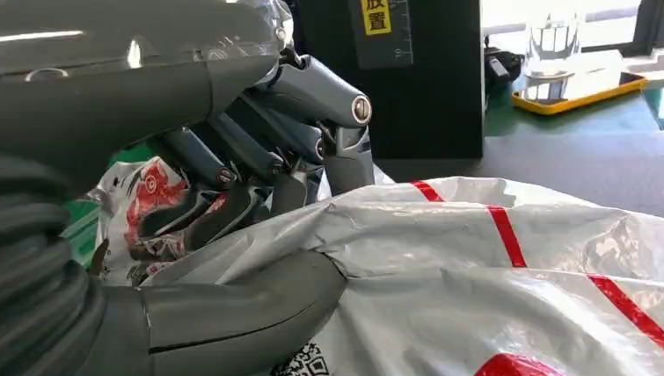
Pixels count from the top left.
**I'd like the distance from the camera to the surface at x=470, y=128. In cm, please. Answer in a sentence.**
The camera is 28cm from the surface at x=470, y=128.

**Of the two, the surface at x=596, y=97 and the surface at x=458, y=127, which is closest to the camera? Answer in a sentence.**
That's the surface at x=458, y=127.

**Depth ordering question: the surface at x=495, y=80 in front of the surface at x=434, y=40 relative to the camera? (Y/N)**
N

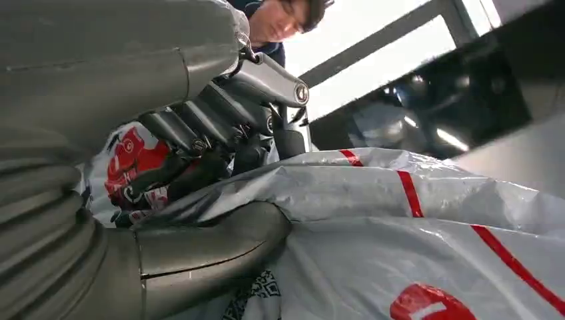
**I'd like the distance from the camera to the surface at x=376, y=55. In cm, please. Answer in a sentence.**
The camera is 202cm from the surface at x=376, y=55.

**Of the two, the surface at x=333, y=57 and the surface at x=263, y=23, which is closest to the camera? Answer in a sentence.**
That's the surface at x=263, y=23.

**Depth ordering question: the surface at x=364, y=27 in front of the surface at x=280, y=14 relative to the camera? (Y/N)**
N

